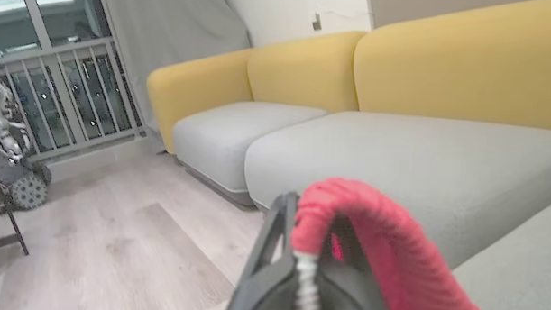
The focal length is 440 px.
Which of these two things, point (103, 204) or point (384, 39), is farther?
point (103, 204)

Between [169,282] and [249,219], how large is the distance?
18.21 inches

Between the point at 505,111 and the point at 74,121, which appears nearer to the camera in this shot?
the point at 505,111

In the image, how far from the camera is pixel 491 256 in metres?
0.640

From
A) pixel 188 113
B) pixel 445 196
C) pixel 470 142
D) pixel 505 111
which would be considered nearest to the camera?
pixel 445 196

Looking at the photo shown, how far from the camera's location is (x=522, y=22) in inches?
46.29

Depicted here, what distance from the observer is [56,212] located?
2684mm

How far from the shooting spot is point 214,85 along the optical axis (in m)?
2.955

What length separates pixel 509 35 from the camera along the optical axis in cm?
120.7

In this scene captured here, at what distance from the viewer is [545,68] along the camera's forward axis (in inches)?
44.11

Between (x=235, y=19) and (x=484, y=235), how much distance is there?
317.1cm

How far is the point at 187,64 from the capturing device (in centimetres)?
295.6

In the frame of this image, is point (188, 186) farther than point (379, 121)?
Yes

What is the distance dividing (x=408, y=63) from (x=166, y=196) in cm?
152.3

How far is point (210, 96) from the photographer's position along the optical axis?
9.708 ft

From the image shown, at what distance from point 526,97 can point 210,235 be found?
129.1 cm

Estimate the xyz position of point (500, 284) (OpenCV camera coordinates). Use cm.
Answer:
(30.6, 17.7, 57.2)

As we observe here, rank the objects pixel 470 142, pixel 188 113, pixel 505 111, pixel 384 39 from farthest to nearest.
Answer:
pixel 188 113 > pixel 384 39 > pixel 505 111 > pixel 470 142

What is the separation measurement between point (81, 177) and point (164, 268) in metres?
1.974

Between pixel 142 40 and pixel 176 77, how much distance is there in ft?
2.883

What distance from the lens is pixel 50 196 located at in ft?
10.010

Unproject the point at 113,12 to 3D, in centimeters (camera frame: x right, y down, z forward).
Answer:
(-121.8, -108.1, 342.2)

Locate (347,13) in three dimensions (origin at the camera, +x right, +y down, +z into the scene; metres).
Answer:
(0.397, -0.786, 2.410)
